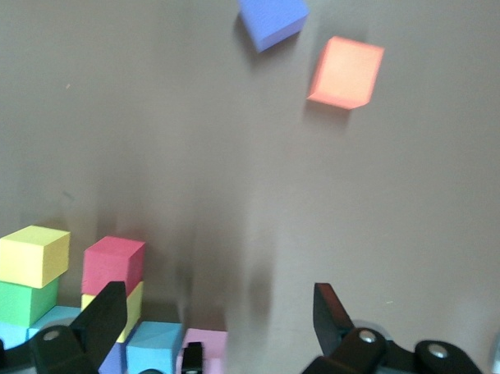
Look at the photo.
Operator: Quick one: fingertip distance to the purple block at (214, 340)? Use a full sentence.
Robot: The separation between the fingertips and the purple block at (214, 340) measures 330 mm.
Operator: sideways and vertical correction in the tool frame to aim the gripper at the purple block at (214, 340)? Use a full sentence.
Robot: The sideways and vertical offset from the gripper's axis to the purple block at (214, 340) is 26 mm to the left and 190 mm down.
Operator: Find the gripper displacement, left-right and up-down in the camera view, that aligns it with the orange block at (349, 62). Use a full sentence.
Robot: In the wrist camera view, aligning the jaws with the orange block at (349, 62) takes a move of 134 mm to the right and 178 mm up.
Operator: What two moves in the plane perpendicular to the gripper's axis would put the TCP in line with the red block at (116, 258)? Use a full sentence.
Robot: Aligning the claw with the red block at (116, 258) in gripper coordinates takes 151 mm to the left and 61 mm down.
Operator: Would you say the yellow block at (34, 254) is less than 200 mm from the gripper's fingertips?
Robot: no
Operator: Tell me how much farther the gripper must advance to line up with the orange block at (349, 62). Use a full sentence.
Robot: The axial distance from the jaws to the orange block at (349, 62) is 210 mm.
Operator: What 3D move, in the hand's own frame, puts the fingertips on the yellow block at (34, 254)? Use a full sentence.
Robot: In the end effector's frame, the offset from the fingertips to the yellow block at (34, 254) is 263 mm to the left, 58 mm down and 249 mm forward.
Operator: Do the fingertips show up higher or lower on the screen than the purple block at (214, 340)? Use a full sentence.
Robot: The fingertips are higher in the picture.
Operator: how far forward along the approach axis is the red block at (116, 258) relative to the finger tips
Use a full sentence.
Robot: The remaining forward travel before the fingers are even with the red block at (116, 258) is 243 mm.
